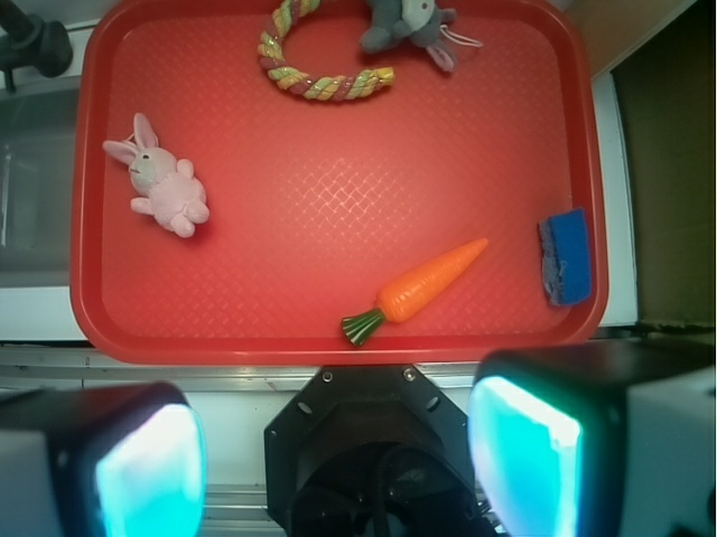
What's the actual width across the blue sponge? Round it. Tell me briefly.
The blue sponge: about 3 cm.
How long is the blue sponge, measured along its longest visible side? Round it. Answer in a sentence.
It measures roughly 7 cm.
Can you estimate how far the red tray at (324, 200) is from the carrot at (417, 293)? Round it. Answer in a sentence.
It's about 10 cm.
